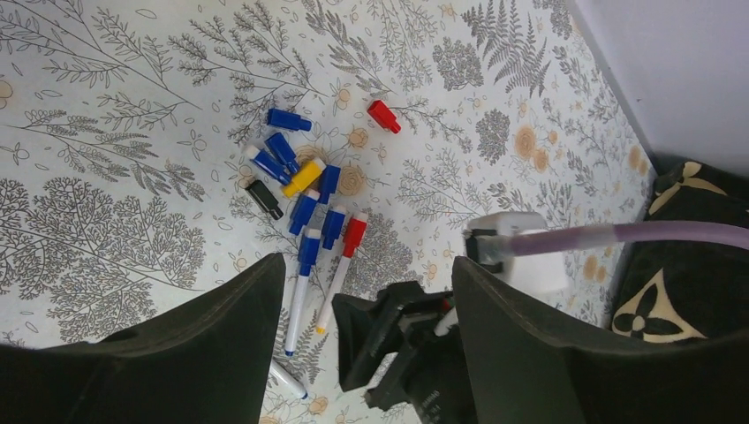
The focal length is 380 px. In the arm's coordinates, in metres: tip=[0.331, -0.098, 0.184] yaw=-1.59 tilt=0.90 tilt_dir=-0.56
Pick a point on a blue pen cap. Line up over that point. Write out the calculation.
Blue pen cap: at (276, 143)
Where the gripper would land: (247, 213)
Offset right in the image ≈ 0.021 m
Offset up in the image ≈ 0.054 m
Image right, in the arm's axes = (cos(yaw), sin(yaw)) = (cos(-1.59), sin(-1.59)) = (-0.019, -1.000)
Image up, in the arm's axes = (-sin(yaw), cos(yaw)) = (1.000, -0.019)
Move = offset right × image right + offset up × image up = 0.021 × (-0.019, -1.000) + 0.054 × (1.000, -0.019) = (0.054, -0.022) m
Goal = tip + move = (0.331, -0.098) + (0.054, -0.022) = (0.385, -0.120) m
Length of the move = √(0.054² + (-0.022)²) = 0.058 m
Lined up to begin with (within 0.02 m)? 0.058 ≥ 0.02, so no
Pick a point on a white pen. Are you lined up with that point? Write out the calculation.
White pen: at (310, 238)
Where the gripper would land: (247, 213)
Offset right in the image ≈ 0.047 m
Offset up in the image ≈ -0.023 m
Image right, in the arm's axes = (cos(yaw), sin(yaw)) = (cos(-1.59), sin(-1.59)) = (-0.019, -1.000)
Image up, in the arm's axes = (-sin(yaw), cos(yaw)) = (1.000, -0.019)
Move = offset right × image right + offset up × image up = 0.047 × (-0.019, -1.000) + (-0.023) × (1.000, -0.019) = (-0.024, -0.047) m
Goal = tip + move = (0.331, -0.098) + (-0.024, -0.047) = (0.307, -0.145) m
Length of the move = √((-0.024)² + (-0.047)²) = 0.053 m
Lined up (within 0.02 m)? 0.053 ≥ 0.02, so no
